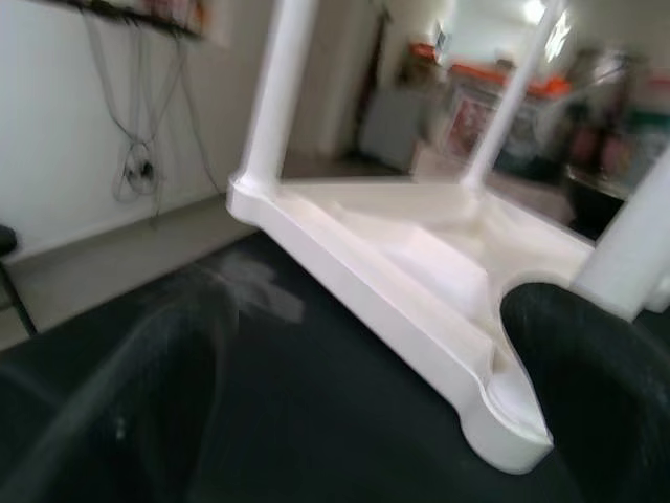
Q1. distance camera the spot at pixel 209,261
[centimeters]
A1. 35.8 centimeters.

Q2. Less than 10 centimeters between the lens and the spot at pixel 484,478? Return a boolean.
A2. False

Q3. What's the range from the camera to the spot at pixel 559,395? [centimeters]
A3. 8.1 centimeters.

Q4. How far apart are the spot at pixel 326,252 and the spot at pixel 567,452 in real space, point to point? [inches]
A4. 10.5 inches.

